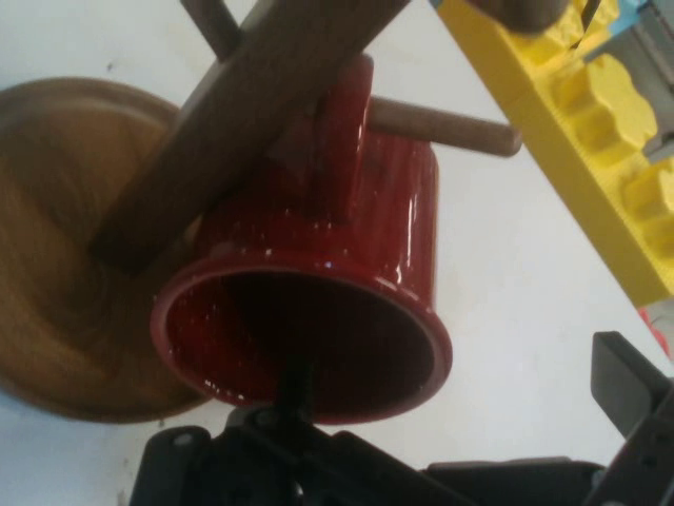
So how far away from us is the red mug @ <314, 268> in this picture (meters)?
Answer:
0.178 m
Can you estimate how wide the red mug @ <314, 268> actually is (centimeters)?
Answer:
11.4 cm
